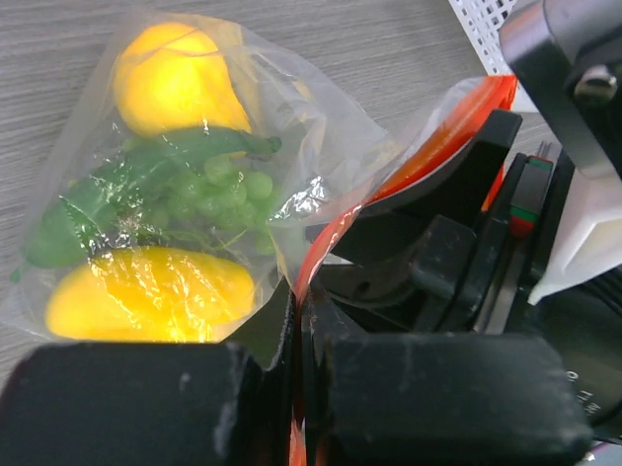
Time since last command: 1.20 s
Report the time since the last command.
1.20 s
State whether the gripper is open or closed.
The gripper is closed, pinching the edge of the bag.
Say which is more distant from the camera: the green long vegetable @ x=143, y=177 or pixel x=295, y=343.
green long vegetable @ x=143, y=177
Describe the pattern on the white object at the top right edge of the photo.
It has a regular pattern of small dark holes.
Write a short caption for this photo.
Gripper holding a bag of toy produce
depth of pixel x=568, y=133
[millimetres] Leave out the unit.
75
Along the viewing direction, how far away is pixel x=195, y=35, in millimetres? Leave out the unit.
275
